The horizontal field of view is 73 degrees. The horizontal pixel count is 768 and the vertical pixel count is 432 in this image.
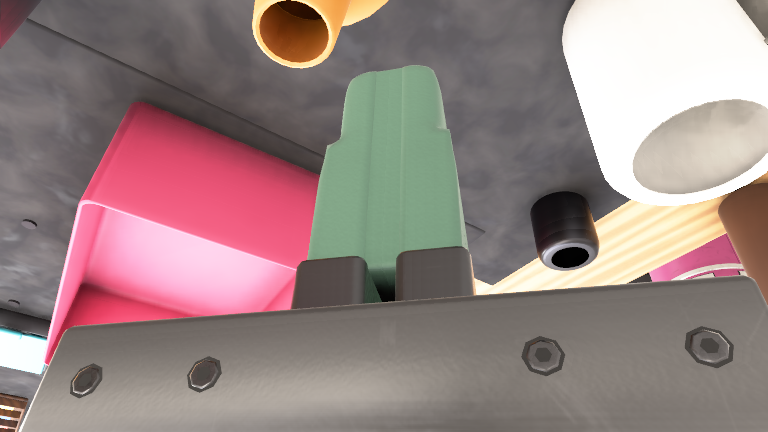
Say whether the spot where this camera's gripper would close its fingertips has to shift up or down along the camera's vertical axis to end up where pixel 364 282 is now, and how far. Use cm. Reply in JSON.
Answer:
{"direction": "down", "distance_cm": 3.1}

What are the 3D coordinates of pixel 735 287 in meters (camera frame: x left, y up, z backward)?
(-0.041, -0.008, -0.061)

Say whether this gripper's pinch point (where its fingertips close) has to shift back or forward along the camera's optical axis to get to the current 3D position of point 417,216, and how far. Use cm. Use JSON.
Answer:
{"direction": "back", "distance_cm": 4.4}

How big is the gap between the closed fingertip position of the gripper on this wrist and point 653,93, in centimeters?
18.7

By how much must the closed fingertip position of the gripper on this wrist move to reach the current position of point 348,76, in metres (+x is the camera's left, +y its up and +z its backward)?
(0.033, 0.087, -0.276)

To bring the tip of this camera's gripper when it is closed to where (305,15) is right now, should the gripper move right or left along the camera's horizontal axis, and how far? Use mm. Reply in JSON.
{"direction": "left", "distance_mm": 38}

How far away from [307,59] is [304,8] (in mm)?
72

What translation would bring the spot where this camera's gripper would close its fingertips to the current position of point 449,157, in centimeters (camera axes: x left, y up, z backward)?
(-0.7, -1.0, 3.6)

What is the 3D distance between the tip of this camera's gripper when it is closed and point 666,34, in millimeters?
215

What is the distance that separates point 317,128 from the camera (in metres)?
0.448

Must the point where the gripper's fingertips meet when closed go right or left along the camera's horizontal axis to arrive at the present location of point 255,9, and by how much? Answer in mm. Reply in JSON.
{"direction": "left", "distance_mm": 42}

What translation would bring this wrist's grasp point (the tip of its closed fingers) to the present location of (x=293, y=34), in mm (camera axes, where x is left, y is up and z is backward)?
(35, 40, -45)

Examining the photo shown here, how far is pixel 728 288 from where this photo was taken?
0.061 m

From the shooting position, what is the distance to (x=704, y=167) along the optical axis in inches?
12.80

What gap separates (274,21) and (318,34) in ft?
0.048

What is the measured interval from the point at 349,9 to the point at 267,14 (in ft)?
0.099

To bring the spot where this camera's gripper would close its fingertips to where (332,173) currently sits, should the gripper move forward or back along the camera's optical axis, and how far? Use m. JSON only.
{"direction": "back", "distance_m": 0.033}

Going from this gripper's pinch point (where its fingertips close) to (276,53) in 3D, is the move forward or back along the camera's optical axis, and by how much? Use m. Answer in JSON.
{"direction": "forward", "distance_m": 0.032}

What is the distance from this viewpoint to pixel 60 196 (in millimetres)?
526

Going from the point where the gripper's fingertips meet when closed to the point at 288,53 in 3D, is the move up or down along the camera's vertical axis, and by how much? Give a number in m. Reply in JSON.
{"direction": "up", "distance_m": 0.030}
